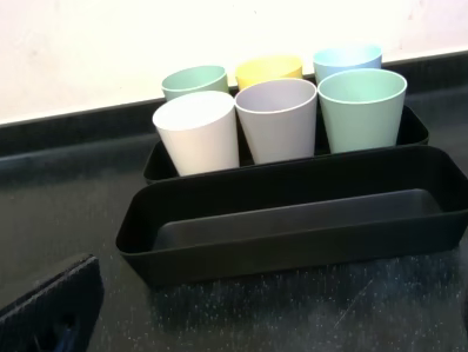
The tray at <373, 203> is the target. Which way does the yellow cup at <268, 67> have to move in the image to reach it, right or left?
right
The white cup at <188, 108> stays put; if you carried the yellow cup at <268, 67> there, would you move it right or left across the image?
left
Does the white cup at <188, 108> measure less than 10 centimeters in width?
Yes.
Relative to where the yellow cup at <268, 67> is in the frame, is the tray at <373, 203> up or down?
down
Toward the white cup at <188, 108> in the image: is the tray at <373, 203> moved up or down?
up
